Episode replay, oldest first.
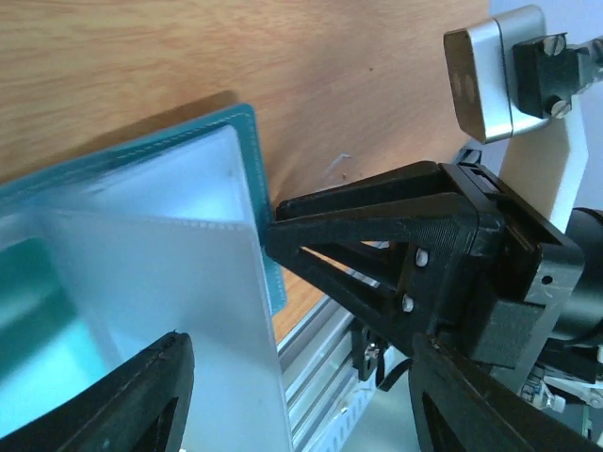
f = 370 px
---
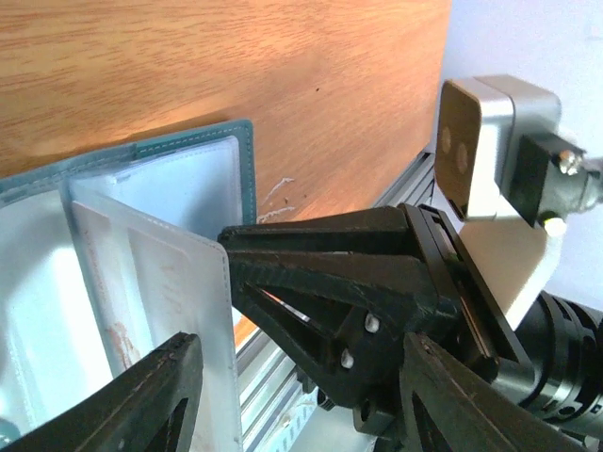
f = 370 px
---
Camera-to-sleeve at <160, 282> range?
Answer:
0.101 metres
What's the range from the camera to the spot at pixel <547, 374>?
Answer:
0.138 metres
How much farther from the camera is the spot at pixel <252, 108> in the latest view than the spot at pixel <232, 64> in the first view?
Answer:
0.035 metres
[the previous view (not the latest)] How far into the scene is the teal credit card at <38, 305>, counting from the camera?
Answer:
0.102 metres
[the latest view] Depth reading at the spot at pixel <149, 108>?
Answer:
0.130 metres
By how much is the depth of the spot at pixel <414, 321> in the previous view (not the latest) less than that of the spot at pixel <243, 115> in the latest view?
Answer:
0.029 metres
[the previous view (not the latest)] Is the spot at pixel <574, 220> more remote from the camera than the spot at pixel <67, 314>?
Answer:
yes
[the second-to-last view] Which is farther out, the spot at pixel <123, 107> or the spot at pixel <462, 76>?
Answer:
the spot at pixel <462, 76>
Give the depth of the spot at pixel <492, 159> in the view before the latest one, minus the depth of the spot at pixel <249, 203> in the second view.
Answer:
0.389 metres
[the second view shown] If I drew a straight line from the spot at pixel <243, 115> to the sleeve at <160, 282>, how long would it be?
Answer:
0.099 metres
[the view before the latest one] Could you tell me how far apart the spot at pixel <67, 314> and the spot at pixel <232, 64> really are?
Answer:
0.104 metres
